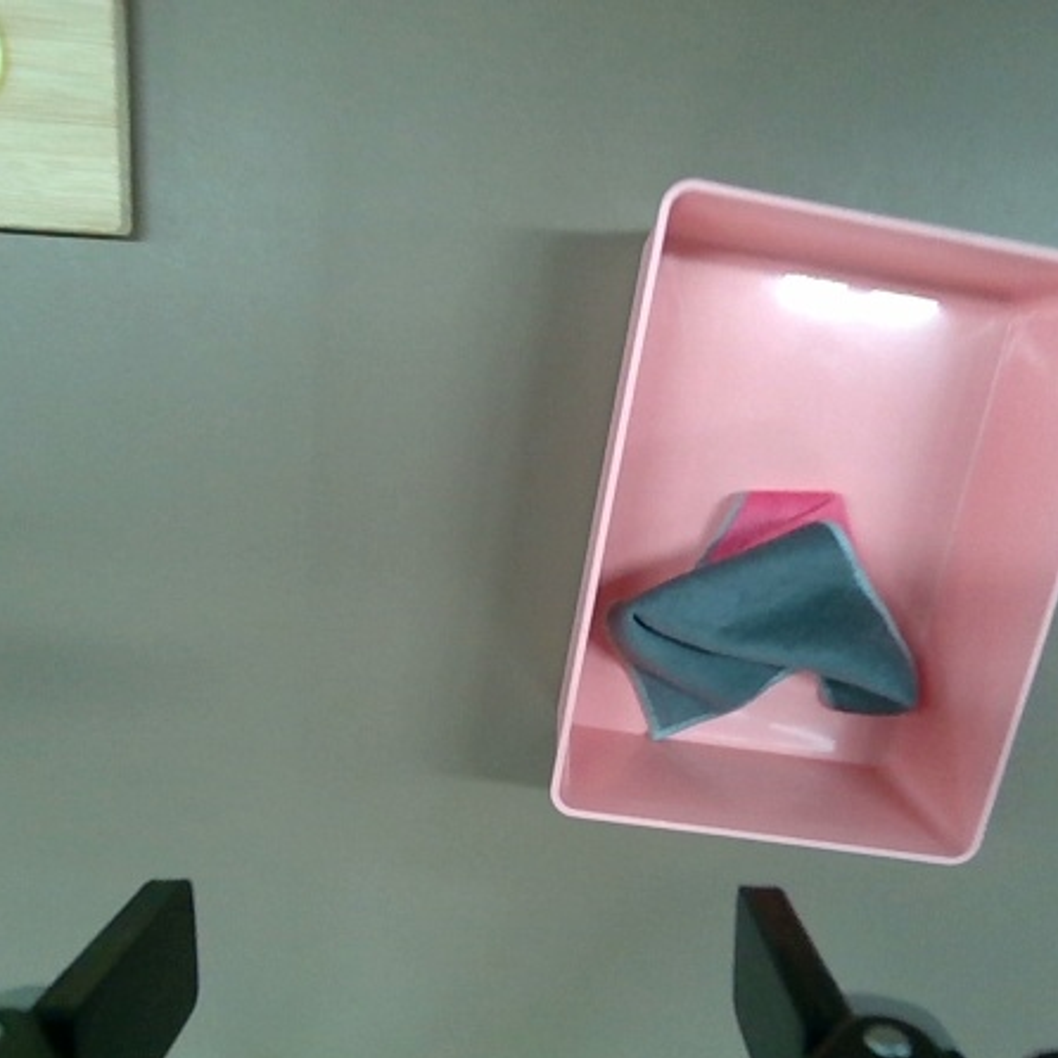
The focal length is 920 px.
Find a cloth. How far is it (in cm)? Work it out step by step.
Pixel: (779, 603)
Opposite edges: (634, 679), (870, 585)
Size in the image = √((870 − 634)² + (679 − 585)²) = 254 px
Actual size ≈ 15.2 cm
Depth = focal length × actual size ÷ size in the image = 920 × 15.2 ÷ 254 = 55.1 cm
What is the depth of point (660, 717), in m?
0.579
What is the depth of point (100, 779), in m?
0.579
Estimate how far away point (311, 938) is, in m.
0.613
